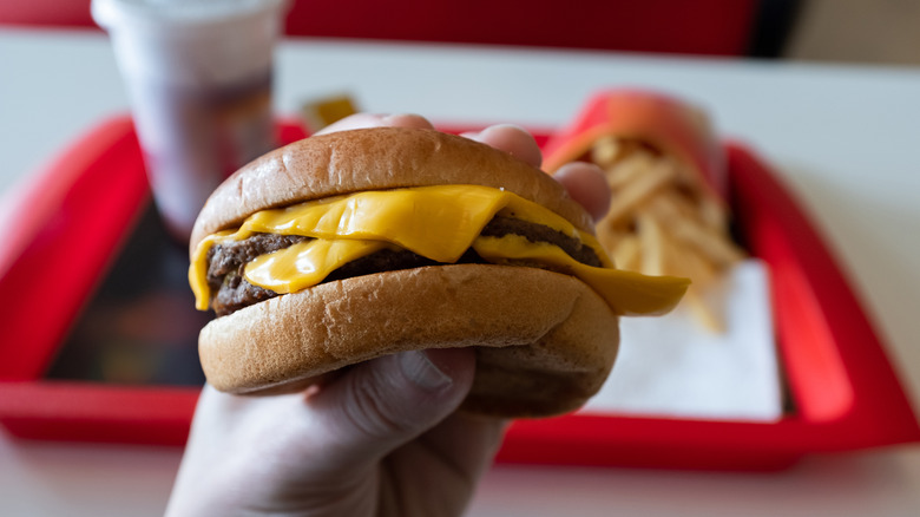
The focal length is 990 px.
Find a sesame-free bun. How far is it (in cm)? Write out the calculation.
Pixel: (411, 305)
Edges: (195, 234), (616, 333)
Size in pixels = √((616 − 195)² + (333 − 234)²) = 432 px
Actual size ≈ 10.2 cm
Depth = focal length × actual size ÷ size in pixels = 990 × 10.2 ÷ 432 = 23.4 cm
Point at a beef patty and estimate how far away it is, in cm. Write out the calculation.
Pixel: (373, 262)
Edges: (210, 276), (589, 248)
Size in pixels = √((589 − 210)² + (276 − 248)²) = 380 px
Actual size ≈ 9.5 cm
Depth = focal length × actual size ÷ size in pixels = 990 × 9.5 ÷ 380 = 24.8 cm
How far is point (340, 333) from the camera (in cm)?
22.2
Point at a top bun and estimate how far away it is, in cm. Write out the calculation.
Pixel: (376, 174)
Edges: (214, 191), (550, 177)
Size in pixels = √((550 − 214)² + (191 − 177)²) = 336 px
Actual size ≈ 8.0 cm
Depth = focal length × actual size ÷ size in pixels = 990 × 8.0 ÷ 336 = 23.6 cm
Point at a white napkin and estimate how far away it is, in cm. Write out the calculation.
Pixel: (701, 361)
Edges: (580, 411), (771, 331)
Size in pixels = √((771 − 580)² + (411 − 331)²) = 207 px
Actual size ≈ 9.2 cm
Depth = focal length × actual size ÷ size in pixels = 990 × 9.2 ÷ 207 = 44.0 cm
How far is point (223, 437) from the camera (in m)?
0.304
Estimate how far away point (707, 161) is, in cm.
52.6
